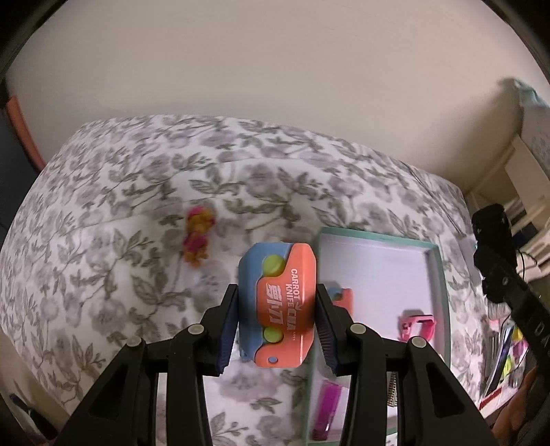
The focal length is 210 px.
depth order the teal-rimmed box at 378,237 vs point 374,113 - farther	Point 374,113.
straight-line distance the teal-rimmed box at 378,237 to the bedspread at 120,205	43.2 cm.
lens-to-bedspread at 120,205 distance	29.8 cm.
point 283,63 range from camera	32.4 cm.
point 147,173 or point 239,358 farther away	Point 147,173.
